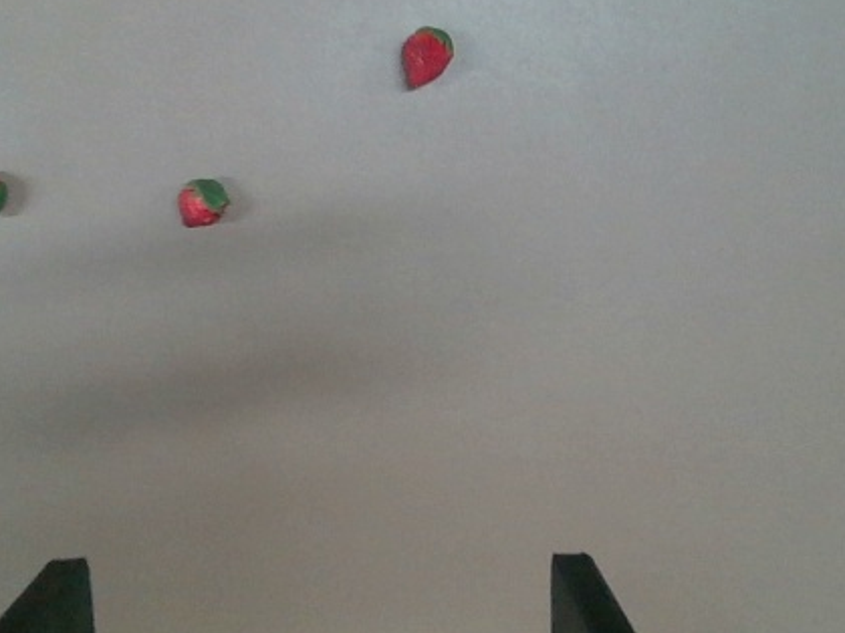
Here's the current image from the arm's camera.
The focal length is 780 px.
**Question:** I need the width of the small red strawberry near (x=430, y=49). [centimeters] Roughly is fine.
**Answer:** 3

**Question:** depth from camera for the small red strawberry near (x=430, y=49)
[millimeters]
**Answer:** 501

